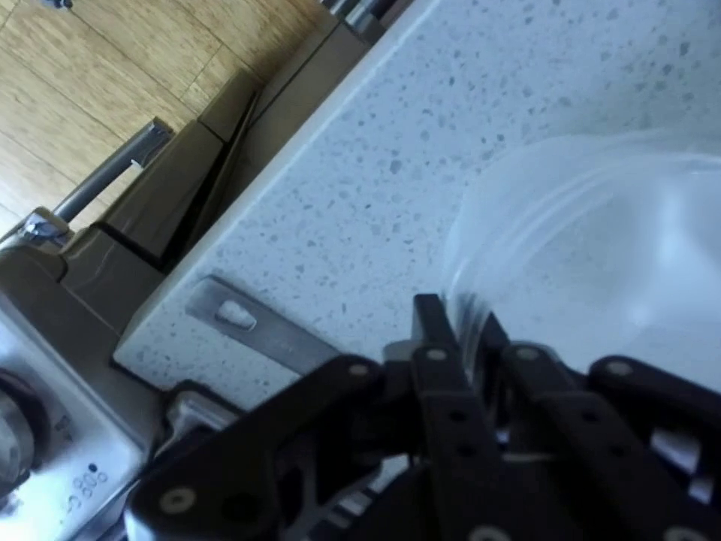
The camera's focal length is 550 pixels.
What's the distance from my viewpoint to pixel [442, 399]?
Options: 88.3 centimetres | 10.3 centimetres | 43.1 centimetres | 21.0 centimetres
10.3 centimetres

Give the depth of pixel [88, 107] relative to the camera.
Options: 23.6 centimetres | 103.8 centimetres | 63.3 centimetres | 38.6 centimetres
103.8 centimetres

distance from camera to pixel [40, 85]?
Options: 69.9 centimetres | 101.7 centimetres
101.7 centimetres

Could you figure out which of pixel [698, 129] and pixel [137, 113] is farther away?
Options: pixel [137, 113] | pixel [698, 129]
pixel [137, 113]

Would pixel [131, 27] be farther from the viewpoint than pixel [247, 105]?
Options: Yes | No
Yes

